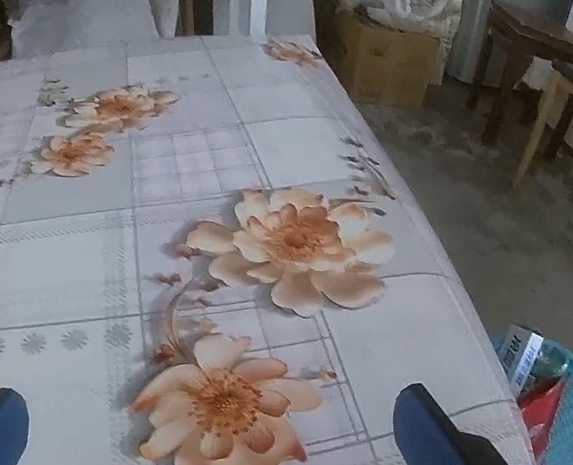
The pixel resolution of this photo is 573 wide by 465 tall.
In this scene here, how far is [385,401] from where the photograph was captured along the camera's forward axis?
8.65 inches

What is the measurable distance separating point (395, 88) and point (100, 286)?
1424 mm

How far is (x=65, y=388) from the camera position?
200mm

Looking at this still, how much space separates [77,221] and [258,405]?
17.9 centimetres

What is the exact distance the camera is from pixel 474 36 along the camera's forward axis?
155.1cm

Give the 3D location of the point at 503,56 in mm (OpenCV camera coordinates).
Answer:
(795, -633, 1431)

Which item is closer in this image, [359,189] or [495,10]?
[359,189]

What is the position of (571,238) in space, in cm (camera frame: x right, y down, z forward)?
(82.1, -0.1, 112.6)

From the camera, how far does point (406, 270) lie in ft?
0.951

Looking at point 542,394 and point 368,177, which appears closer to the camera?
point 368,177

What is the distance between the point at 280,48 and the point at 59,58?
0.921 feet

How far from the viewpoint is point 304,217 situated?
31.6 centimetres

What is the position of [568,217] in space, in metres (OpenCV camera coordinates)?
(0.858, -0.062, 1.197)

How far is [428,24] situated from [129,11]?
967mm

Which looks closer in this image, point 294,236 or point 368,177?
point 294,236

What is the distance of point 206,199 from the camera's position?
0.321m

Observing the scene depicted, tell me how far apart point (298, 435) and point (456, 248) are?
91.7 centimetres

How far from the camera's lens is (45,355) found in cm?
21.2

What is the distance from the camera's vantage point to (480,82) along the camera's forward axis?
1529 millimetres

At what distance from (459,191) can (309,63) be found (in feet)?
2.616

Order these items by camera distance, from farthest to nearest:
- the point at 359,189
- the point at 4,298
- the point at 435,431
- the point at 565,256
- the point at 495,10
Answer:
the point at 495,10, the point at 565,256, the point at 359,189, the point at 4,298, the point at 435,431

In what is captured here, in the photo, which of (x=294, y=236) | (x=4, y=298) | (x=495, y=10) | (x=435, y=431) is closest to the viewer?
(x=435, y=431)

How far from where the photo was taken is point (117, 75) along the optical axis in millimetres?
468
